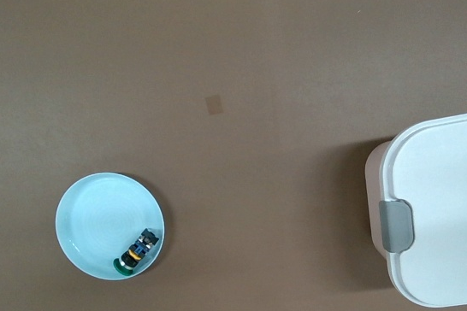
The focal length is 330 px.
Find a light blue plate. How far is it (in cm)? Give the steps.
Position in the image: (106, 209)
Edges: (56, 226), (163, 226)
Apparent size = 163 - 56 = 107 px
True size ≈ 18.6 cm
Depth = focal length × true size / apparent size = 330 × 18.6 / 107 = 57.4 cm
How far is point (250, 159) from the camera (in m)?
0.547
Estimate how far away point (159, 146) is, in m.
0.548
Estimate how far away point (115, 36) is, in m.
0.525
